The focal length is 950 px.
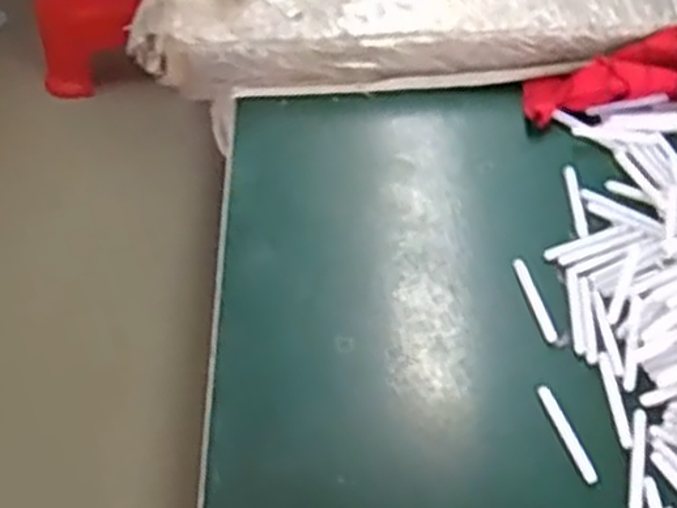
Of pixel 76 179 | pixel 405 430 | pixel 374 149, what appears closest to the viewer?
pixel 405 430

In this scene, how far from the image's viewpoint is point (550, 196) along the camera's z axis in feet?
1.961

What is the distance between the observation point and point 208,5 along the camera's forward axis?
651 millimetres

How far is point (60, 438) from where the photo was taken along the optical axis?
1.495m

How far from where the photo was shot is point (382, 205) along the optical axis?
0.595 meters

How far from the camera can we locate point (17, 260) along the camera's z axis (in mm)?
1556

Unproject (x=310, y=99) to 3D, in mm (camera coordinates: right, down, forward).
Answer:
(-17, -104, 658)

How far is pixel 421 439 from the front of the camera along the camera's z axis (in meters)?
0.489

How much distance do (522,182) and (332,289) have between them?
15.0cm

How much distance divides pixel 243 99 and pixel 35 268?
97.5 centimetres

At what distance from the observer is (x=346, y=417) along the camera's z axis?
19.75 inches

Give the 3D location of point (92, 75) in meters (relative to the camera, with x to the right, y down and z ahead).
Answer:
(-0.401, -0.293, 1.654)

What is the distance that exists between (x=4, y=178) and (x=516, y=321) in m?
1.254

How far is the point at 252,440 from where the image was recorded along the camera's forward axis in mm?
497

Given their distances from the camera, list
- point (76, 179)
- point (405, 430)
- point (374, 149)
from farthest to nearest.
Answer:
1. point (76, 179)
2. point (374, 149)
3. point (405, 430)

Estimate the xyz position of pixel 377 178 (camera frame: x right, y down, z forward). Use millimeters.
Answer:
(26, -48, 610)

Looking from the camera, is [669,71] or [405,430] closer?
[405,430]

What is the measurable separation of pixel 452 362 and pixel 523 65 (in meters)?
0.245

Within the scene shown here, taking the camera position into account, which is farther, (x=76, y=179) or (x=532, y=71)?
(x=76, y=179)

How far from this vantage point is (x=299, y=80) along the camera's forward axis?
2.144ft

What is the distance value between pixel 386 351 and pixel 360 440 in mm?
56

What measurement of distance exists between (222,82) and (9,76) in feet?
3.887

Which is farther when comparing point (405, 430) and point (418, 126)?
point (418, 126)
